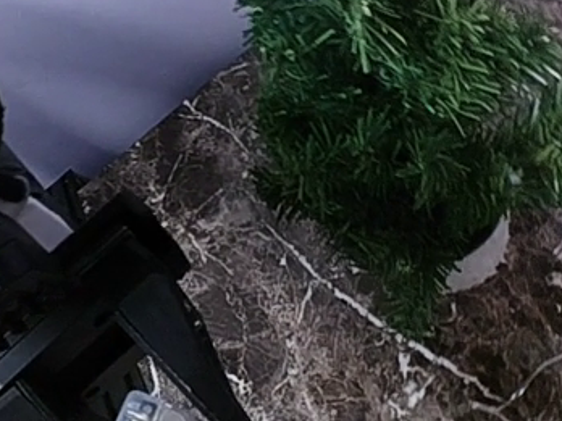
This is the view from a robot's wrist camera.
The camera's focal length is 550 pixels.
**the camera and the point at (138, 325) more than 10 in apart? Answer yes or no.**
no

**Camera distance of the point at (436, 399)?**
0.375 m

